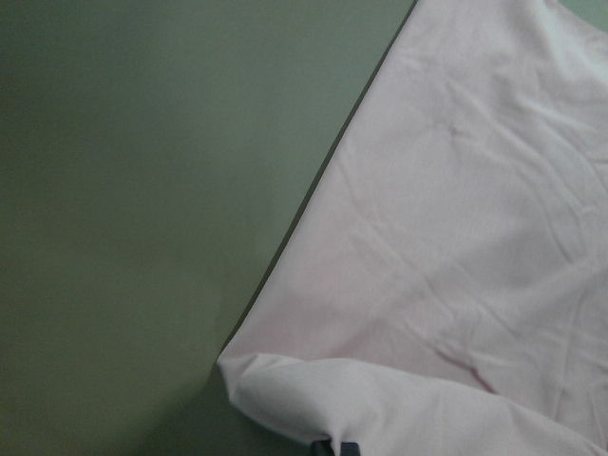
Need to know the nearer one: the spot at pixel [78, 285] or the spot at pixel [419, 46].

the spot at pixel [78, 285]

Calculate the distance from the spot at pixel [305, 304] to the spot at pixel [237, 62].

15.8 centimetres

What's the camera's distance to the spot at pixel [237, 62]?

27.9 centimetres

